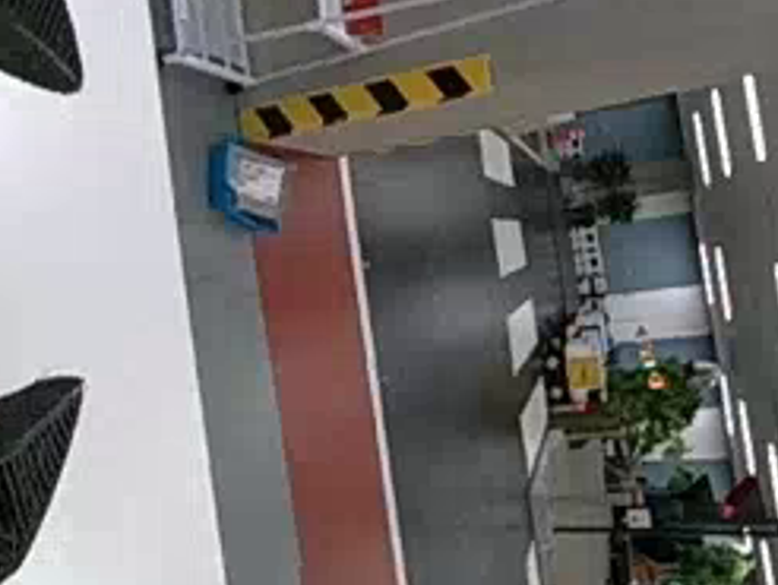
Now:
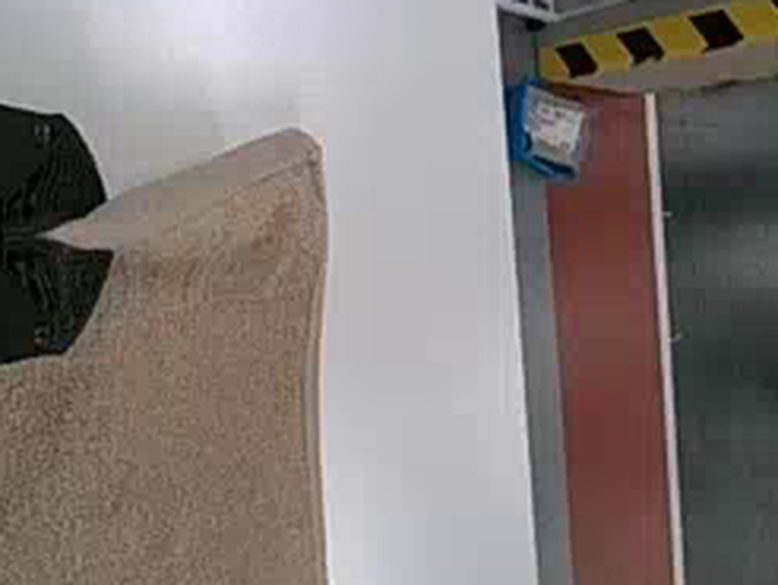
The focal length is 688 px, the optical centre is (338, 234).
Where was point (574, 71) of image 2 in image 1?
[272, 131]
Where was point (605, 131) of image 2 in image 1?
[304, 188]
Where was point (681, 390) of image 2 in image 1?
[391, 427]
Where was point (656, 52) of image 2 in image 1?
[341, 114]
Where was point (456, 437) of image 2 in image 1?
[118, 406]
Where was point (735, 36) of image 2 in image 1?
[401, 102]
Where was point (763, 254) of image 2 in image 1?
[448, 300]
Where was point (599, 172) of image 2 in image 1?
[300, 226]
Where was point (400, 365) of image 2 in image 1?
[46, 325]
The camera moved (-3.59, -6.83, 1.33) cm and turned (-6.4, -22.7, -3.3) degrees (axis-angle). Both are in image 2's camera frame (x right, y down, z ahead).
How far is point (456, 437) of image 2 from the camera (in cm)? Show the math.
In image 1: (118, 406)
Lens distortion: small
Corrected for the turn = (118, 406) rotated by (6.4, 22.7, 3.3) degrees = (393, 315)
Shift in y = 315 − 437 = -122 px
Pixels from centre = 315 − 234 = 81 px
Depth = (focal length × move down − pixels from centre × move ahead) / shift = (688 × (-6.83) − 81 × 1.33) / (-122) = (-4699.04 − 107.73) / (-122) = -4806.77 / (-122) = 39.4 cm
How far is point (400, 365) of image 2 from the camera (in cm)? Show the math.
In image 1: (46, 325)
Lens distortion: small
Corrected for the turn = (46, 325) rotated by (6.4, 22.7, 3.3) degrees = (333, 235)
Shift in y = 235 − 365 = -130 px
Pixels from centre = 235 − 234 = 1 px
Depth = (focal length × move down − pixels from centre × move ahead) / shift = (688 × (-6.83) − 1 × 1.33) / (-130) = (-4699.04 − 1.33) / (-130) = -4700.37 / (-130) = 36.2 cm
